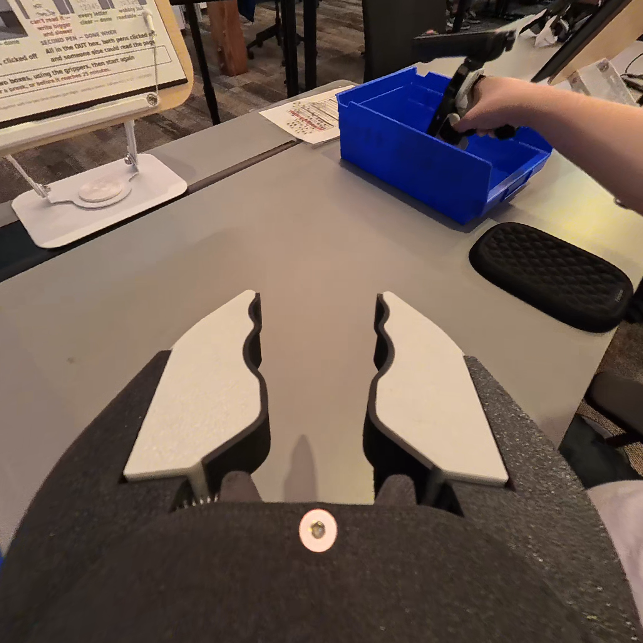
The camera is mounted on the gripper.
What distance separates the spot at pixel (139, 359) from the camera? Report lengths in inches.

13.0 inches

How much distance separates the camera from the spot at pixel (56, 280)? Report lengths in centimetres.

38.9 centimetres

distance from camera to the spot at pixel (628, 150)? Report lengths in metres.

0.322 metres

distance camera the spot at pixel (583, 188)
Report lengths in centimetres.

53.1 centimetres

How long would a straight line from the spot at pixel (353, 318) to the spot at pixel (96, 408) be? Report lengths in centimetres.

27.7 centimetres

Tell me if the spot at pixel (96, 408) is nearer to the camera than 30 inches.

Yep

